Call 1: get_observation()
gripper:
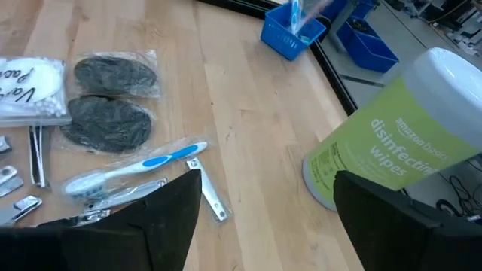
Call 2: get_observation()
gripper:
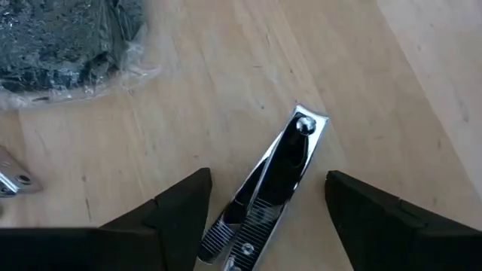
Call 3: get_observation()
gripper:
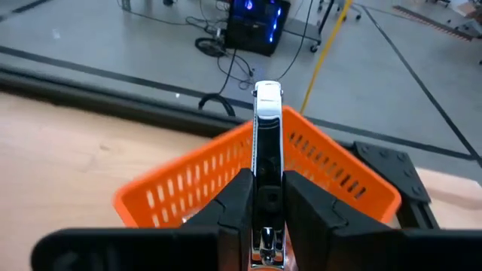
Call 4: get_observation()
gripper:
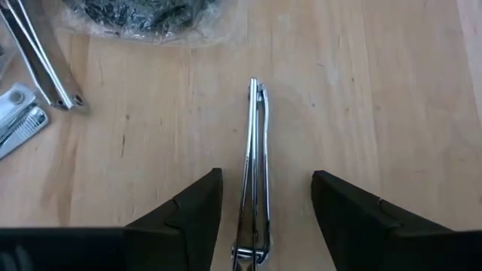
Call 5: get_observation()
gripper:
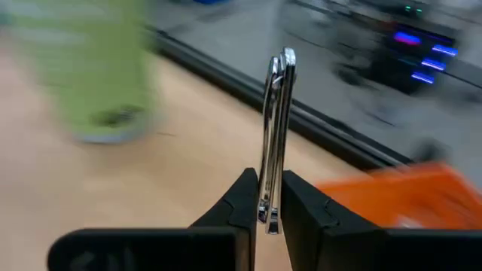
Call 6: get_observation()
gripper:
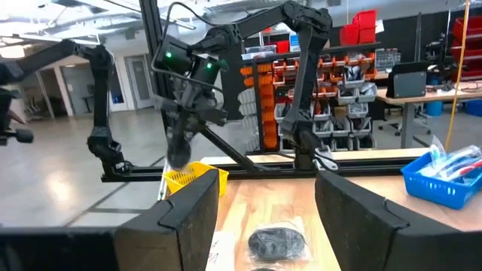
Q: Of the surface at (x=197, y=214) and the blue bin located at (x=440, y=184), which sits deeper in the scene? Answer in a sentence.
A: In terms of distance to the camera, between the surface at (x=197, y=214) and the blue bin located at (x=440, y=184) the larger belongs to the blue bin located at (x=440, y=184).
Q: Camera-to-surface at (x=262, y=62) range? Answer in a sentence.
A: The surface at (x=262, y=62) appears at a camera distance of 249.6 cm.
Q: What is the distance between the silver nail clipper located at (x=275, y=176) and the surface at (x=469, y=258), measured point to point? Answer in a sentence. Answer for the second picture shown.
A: From the silver nail clipper located at (x=275, y=176) to the surface at (x=469, y=258) it is 6.0 cm.
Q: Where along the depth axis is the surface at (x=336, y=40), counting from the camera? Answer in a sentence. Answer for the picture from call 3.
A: The z-distance from the camera to the surface at (x=336, y=40) is 283.0 cm.
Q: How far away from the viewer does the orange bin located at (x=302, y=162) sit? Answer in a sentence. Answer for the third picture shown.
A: By my estimate, the orange bin located at (x=302, y=162) is 21.3 cm from the camera.
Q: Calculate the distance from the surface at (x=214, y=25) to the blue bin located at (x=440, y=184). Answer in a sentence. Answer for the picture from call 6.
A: distance from the surface at (x=214, y=25) to the blue bin located at (x=440, y=184) is roughly 54.9 cm
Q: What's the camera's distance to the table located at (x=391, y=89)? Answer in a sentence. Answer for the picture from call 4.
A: Looking through the camera, the table located at (x=391, y=89) is about 10.3 cm away.
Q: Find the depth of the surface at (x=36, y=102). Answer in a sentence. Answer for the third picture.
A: Measured from the camera, the surface at (x=36, y=102) is 23.1 cm away.
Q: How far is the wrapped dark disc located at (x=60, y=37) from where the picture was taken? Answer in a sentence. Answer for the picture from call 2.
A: The distance from the camera to the wrapped dark disc located at (x=60, y=37) is 10.3 cm.
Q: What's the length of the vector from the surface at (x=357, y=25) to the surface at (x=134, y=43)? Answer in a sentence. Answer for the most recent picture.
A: Measured point to point, the surface at (x=357, y=25) and the surface at (x=134, y=43) are 435.0 cm apart.
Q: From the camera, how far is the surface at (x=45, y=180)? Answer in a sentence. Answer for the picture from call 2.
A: The range from the camera to the surface at (x=45, y=180) is 9.4 cm.
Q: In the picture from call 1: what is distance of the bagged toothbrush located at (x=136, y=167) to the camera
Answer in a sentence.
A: Seen from the camera, the bagged toothbrush located at (x=136, y=167) lies at a depth of 25.9 cm.
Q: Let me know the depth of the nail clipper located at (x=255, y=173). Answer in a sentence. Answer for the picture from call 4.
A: Measured from the camera, the nail clipper located at (x=255, y=173) is 9.8 cm away.
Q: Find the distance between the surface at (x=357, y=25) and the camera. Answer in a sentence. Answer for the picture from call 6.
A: The surface at (x=357, y=25) is at a depth of 191.8 cm.
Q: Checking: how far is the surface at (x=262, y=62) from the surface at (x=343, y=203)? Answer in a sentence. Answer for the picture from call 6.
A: Measured point to point, the surface at (x=262, y=62) and the surface at (x=343, y=203) are 254.6 cm apart.
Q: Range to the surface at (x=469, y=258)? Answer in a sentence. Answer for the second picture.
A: The depth of the surface at (x=469, y=258) is 4.5 cm.
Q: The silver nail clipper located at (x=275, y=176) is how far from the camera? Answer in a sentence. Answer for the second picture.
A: The silver nail clipper located at (x=275, y=176) has a depth from the camera of 9.7 cm.
